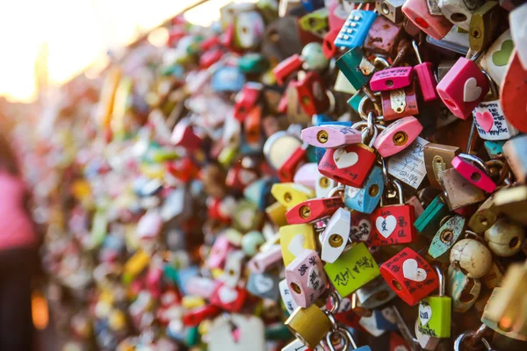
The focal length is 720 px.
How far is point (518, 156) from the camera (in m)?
0.55
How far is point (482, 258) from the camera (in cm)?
66.0
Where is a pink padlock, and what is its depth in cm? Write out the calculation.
Pixel: (463, 88)
Opposite edges: (456, 116), (469, 60)
Size in pixels = √((469 - 456)² + (116 - 60)²) = 57 px
Physical size ≈ 5.2 cm
Distance from the camera = focal length × physical size / size in pixels = 720 × 5.2 / 57 = 65.7 cm
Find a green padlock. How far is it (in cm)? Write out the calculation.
Pixel: (436, 312)
Opposite edges: (432, 336), (441, 270)
Size in pixels = √((441 - 432)² + (336 - 270)²) = 67 px
Physical size ≈ 6.3 cm
Distance from the camera = focal length × physical size / size in pixels = 720 × 6.3 / 67 = 67.7 cm
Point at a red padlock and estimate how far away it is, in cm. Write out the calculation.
Pixel: (393, 223)
Opposite edges: (382, 245), (401, 187)
Size in pixels = √((401 - 382)² + (245 - 187)²) = 61 px
Physical size ≈ 6.0 cm
Distance from the camera = focal length × physical size / size in pixels = 720 × 6.0 / 61 = 70.8 cm
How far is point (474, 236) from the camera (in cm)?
67.4
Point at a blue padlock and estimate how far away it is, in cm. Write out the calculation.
Pixel: (365, 193)
Opposite edges: (351, 209), (381, 169)
Size in pixels = √((381 - 351)² + (209 - 169)²) = 50 px
Physical size ≈ 5.0 cm
Distance from the camera = focal length × physical size / size in pixels = 720 × 5.0 / 50 = 72.0 cm
